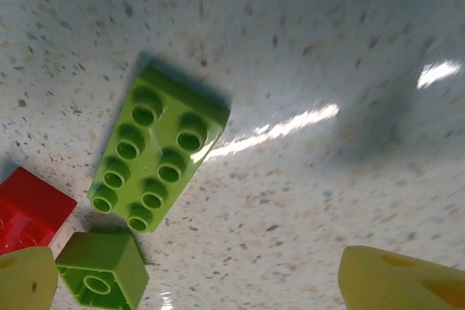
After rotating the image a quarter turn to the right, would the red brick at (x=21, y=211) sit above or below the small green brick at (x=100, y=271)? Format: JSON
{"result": "above"}
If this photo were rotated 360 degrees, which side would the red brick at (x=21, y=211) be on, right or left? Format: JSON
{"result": "left"}
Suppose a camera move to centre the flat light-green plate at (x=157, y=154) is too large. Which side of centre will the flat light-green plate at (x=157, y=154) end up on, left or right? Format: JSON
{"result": "right"}
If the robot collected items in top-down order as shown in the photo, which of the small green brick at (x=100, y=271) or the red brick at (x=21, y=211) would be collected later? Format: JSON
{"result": "the small green brick"}
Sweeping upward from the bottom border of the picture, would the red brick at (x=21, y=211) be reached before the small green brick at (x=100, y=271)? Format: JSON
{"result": "no"}
